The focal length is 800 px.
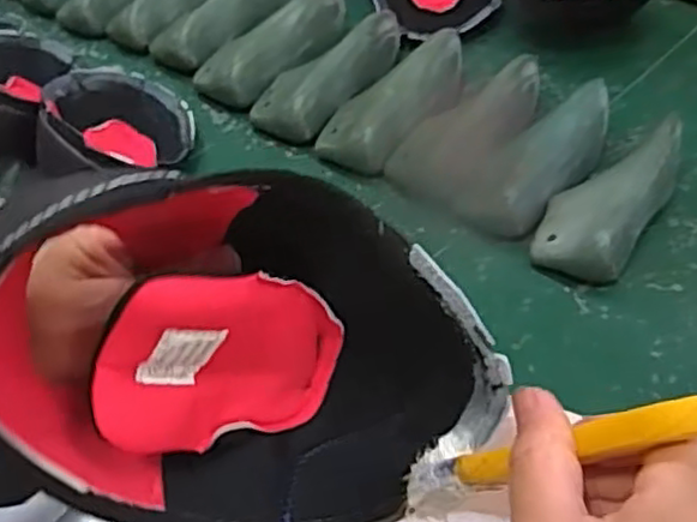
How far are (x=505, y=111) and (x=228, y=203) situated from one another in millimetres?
652

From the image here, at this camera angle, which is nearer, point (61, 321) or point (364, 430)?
point (61, 321)

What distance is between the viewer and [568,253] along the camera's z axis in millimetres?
750

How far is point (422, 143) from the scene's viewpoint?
896 mm

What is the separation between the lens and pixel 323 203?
0.291 m

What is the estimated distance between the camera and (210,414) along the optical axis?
31.1 centimetres

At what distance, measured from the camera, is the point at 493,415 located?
1.161 feet

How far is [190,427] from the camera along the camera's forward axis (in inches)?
11.86

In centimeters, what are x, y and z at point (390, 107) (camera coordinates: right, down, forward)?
(4.7, -17.0, 91.5)

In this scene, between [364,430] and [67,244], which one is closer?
[67,244]

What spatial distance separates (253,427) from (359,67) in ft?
2.352

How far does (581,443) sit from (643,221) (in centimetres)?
56.2

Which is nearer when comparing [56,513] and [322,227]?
[322,227]

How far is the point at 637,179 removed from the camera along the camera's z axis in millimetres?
762

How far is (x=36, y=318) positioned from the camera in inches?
12.27

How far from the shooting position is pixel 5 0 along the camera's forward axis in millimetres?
1226

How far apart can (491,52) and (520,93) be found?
0.173 m

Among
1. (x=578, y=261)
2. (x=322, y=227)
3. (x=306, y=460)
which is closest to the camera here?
(x=322, y=227)

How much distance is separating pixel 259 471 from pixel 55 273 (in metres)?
0.116

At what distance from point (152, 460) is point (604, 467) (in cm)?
16.9

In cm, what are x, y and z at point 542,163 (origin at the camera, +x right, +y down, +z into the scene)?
(19.4, -9.5, 81.2)

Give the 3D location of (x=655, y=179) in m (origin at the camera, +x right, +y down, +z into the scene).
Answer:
(0.289, -0.075, 0.765)

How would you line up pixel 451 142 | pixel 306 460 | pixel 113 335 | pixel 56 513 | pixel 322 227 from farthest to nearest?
pixel 451 142
pixel 56 513
pixel 306 460
pixel 322 227
pixel 113 335
